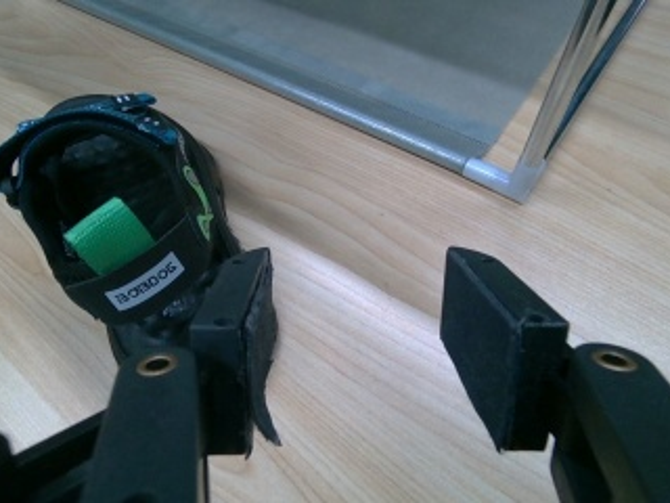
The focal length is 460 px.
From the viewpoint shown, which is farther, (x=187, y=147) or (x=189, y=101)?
(x=189, y=101)

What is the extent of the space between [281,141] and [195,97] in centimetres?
7.7

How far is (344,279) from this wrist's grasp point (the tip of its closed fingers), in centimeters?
11.6

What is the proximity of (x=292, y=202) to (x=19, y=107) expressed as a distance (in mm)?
222

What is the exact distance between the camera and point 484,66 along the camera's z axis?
0.30 m

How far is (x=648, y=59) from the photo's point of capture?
0.959 ft

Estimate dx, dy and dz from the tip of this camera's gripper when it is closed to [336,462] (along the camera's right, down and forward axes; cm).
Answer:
(-0.5, 8.0, 7.3)

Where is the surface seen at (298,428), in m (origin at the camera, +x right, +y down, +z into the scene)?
(-0.016, 0.075, 0.193)

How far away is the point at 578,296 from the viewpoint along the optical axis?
0.21 metres

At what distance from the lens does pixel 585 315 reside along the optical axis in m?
0.21

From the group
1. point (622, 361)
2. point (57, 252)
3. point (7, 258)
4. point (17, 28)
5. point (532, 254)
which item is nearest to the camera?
point (622, 361)

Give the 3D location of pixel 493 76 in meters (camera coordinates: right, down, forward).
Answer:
(0.101, -0.112, 0.293)

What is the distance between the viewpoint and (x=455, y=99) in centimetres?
28.5

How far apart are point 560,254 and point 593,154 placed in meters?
0.07

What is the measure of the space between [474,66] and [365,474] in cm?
25.3

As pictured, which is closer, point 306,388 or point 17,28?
point 306,388

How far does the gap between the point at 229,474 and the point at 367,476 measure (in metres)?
0.06

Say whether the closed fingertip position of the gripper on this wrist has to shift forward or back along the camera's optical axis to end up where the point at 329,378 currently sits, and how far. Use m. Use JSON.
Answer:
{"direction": "forward", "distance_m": 0.091}

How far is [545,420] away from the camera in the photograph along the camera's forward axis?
0.07m

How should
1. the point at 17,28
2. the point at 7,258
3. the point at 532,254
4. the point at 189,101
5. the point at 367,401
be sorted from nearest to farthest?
the point at 367,401 < the point at 532,254 < the point at 7,258 < the point at 189,101 < the point at 17,28

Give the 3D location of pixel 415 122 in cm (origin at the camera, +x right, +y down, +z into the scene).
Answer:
(4.9, -7.8, 27.6)

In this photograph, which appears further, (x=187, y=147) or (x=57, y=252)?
(x=187, y=147)

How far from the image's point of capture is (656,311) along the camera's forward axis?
0.21 m

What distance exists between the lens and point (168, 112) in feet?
0.99

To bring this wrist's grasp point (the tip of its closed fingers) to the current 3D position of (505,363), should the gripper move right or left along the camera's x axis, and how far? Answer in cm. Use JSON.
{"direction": "right", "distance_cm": 2.2}

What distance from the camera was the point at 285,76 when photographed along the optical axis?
0.998 ft

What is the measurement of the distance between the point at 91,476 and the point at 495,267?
7.5 cm
